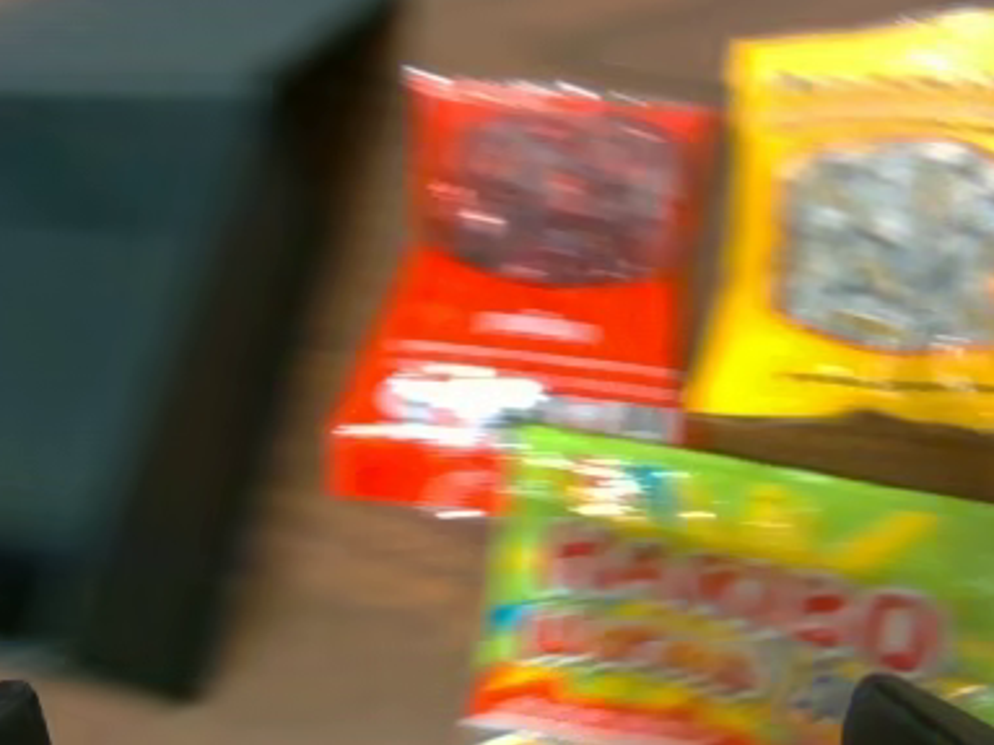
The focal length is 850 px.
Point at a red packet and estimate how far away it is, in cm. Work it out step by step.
Position in the image: (528, 330)
Endpoints: (396, 287), (677, 318)
Apparent span = sqrt((677 - 396)^2 + (318 - 287)^2) = 283 px
Physical span: about 9.1 cm
Distance = focal length * physical span / apparent span = 850 * 9.1 / 283 = 27.3 cm
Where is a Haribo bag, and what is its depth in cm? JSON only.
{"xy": [712, 582], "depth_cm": 23.2}
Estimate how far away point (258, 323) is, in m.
0.277
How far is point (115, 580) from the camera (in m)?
0.210
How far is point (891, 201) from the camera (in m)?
0.256
